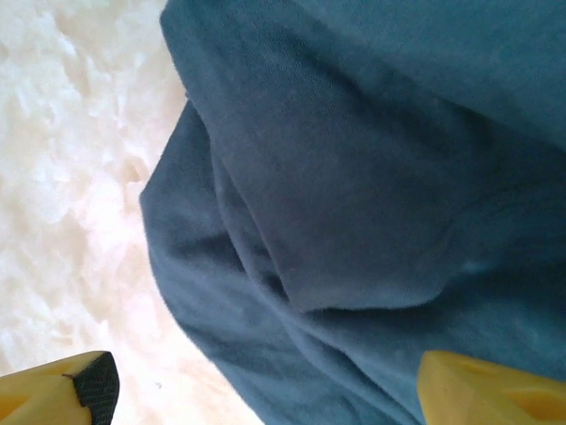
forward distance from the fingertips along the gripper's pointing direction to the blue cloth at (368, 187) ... 3.6 centimeters
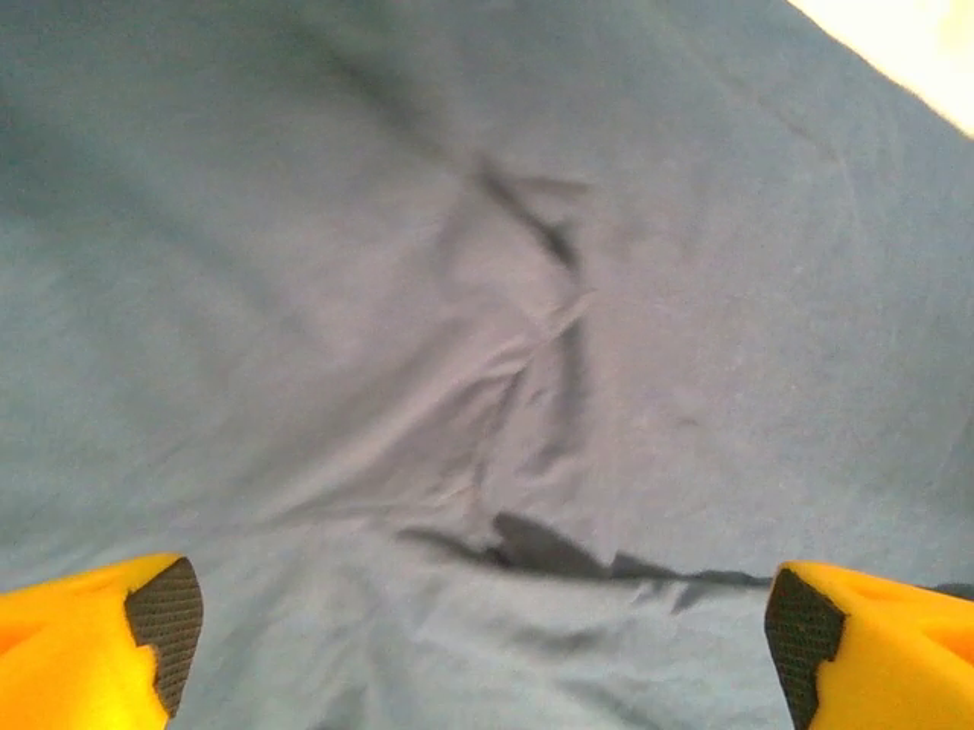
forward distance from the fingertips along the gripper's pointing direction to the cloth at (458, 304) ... 12.0 centimeters
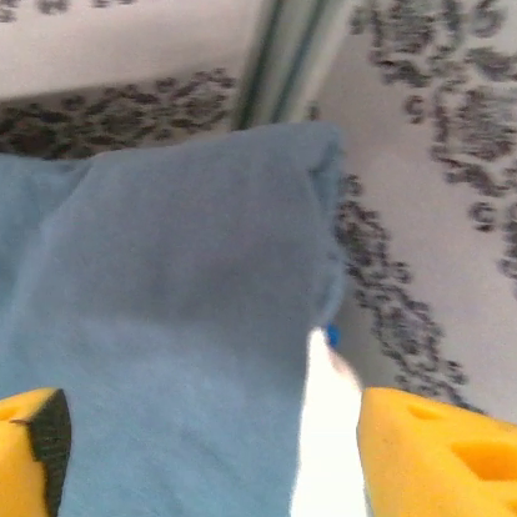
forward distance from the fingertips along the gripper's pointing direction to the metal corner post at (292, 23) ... 23.0 centimeters
